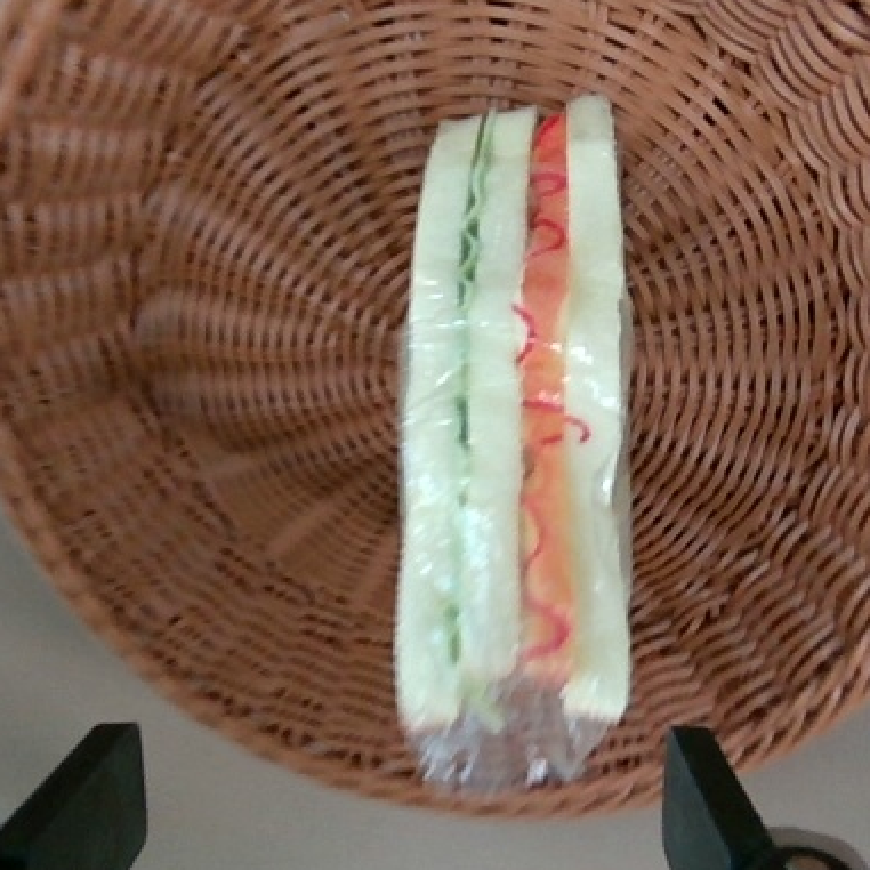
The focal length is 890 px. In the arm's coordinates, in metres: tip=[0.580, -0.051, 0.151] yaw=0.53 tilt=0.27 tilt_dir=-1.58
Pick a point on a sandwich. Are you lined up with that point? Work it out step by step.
Sandwich: pixel (512, 432)
Where the gripper would land: (431, 669)
Error right in the image ~ 0.014 m
Error up in the image ~ 0.042 m
Image right, in the arm's axes = (cos(yaw), sin(yaw)) = (cos(0.53), sin(0.53)) = (0.863, 0.506)
Image up, in the arm's axes = (-sin(yaw), cos(yaw)) = (-0.506, 0.863)
Move = error right * image right + error up * image up = 0.014 * (0.863, 0.506) + 0.042 * (-0.506, 0.863) = (-0.009, 0.043) m
New position = tip + move = (0.580, -0.051) + (-0.009, 0.043) = (0.571, -0.008) m
Distance to move = sqrt((-0.009)**2 + 0.043**2) = 0.044 m
Lined up (within 0.02 m)? 0.044 >= 0.02, so no
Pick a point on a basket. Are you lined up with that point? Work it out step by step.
Basket: pixel (151, 352)
Where the gripper would land: (431, 669)
Error right in the image ~ -0.115 m
Error up in the image ~ 0.030 m
Image right, in the arm's axes = (cos(yaw), sin(yaw)) = (cos(0.53), sin(0.53)) = (0.863, 0.506)
Image up, in the arm's axes = (-sin(yaw), cos(yaw)) = (-0.506, 0.863)
Move = error right * image right + error up * image up = -0.115 * (0.863, 0.506) + 0.030 * (-0.506, 0.863) = (-0.114, -0.032) m
New position = tip + move = (0.580, -0.051) + (-0.114, -0.032) = (0.466, -0.083) m
Distance to move = sqrt((-0.114)**2 + (-0.032)**2) = 0.118 m
Lined up (within 0.02 m)? 0.118 >= 0.02, so no
